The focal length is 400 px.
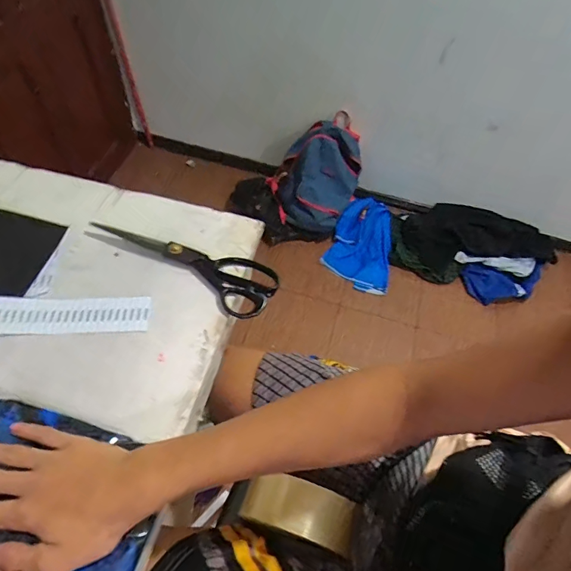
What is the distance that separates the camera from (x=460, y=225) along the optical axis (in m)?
1.65

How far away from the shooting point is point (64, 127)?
148.4cm

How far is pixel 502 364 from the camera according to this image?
27.3 centimetres

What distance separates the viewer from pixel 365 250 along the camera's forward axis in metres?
1.70

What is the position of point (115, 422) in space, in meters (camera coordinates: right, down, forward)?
(-0.167, 0.135, 0.398)

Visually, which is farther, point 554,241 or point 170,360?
point 554,241

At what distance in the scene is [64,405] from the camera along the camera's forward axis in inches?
15.72

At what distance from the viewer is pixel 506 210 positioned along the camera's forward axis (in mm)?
1665

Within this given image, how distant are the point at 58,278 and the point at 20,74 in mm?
1204

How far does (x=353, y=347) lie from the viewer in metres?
1.52

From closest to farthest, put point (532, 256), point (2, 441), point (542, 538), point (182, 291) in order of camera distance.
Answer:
point (542, 538) → point (2, 441) → point (182, 291) → point (532, 256)

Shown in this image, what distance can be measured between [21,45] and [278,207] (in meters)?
1.03

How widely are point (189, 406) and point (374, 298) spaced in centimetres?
126.7

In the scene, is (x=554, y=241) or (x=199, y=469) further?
(x=554, y=241)

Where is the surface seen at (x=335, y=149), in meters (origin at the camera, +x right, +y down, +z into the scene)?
(0.200, -0.541, 1.606)

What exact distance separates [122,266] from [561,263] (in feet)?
5.40

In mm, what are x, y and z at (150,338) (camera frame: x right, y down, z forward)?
(-152, 60, 454)

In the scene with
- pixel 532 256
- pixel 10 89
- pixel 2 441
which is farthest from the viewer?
pixel 532 256

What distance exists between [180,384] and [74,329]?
13.7 cm

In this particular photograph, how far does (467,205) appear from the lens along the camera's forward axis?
1.73 metres

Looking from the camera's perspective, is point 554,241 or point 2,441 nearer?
point 2,441

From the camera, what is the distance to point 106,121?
1617 mm

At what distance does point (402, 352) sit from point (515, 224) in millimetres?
741
